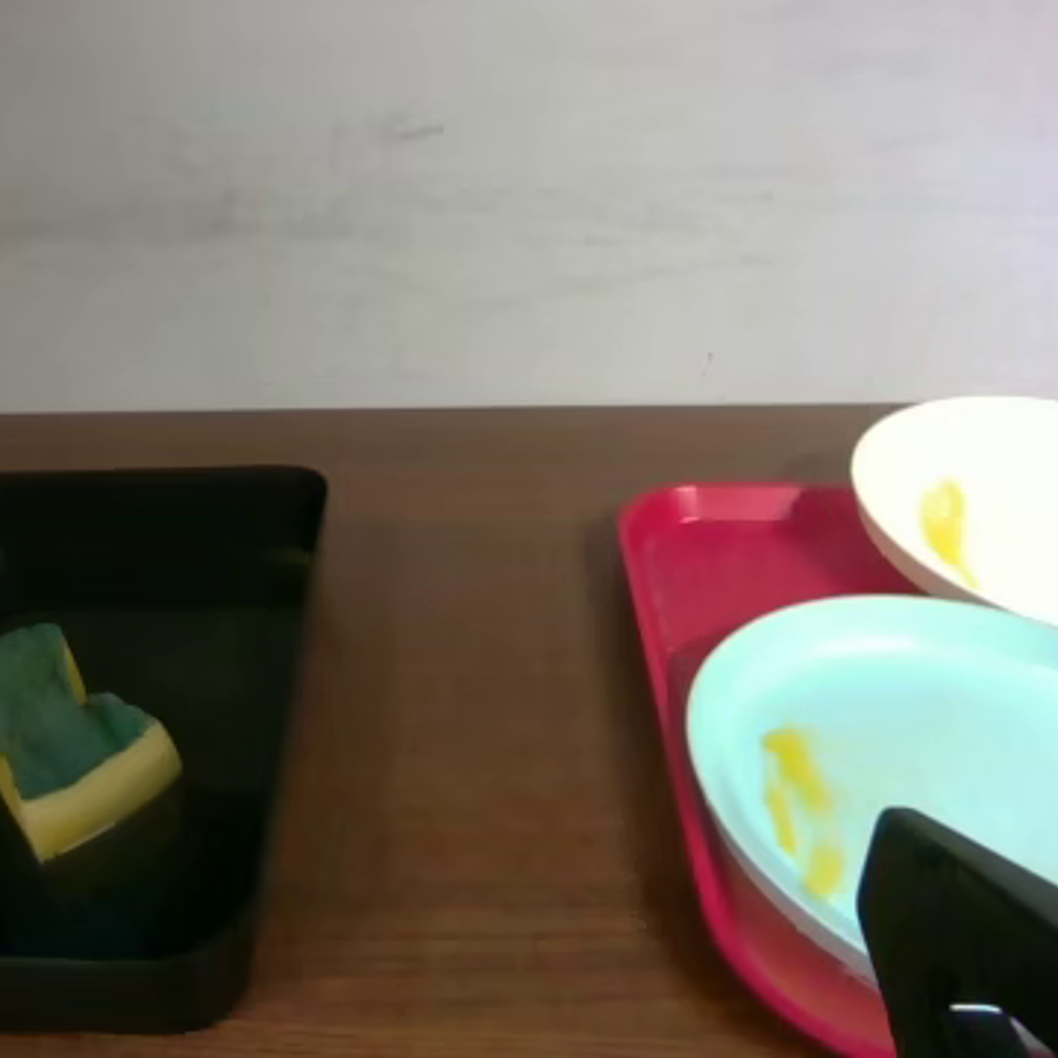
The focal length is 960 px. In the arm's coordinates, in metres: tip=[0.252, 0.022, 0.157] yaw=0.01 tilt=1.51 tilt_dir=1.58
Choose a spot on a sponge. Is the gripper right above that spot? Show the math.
Sponge: pixel (74, 753)
Going straight down, the gripper lands: below the image
Gap right in the image ≈ -0.113 m
Gap up in the image ≈ 0.176 m
Image right, in the arm's axes = (cos(yaw), sin(yaw)) = (cos(0.01), sin(0.01)) = (1.000, 0.010)
Image up, in the arm's axes = (-sin(yaw), cos(yaw)) = (-0.010, 1.000)
Move = gap right × image right + gap up × image up = -0.113 × (1.000, 0.010) + 0.176 × (-0.010, 1.000) = (-0.115, 0.175) m
Target = tip + move = (0.252, 0.022) + (-0.115, 0.175) = (0.137, 0.197) m
Distance to move = √((-0.115)² + 0.175²) = 0.209 m
Lined up (within 0.02 m)? 0.209 ≥ 0.02, so no
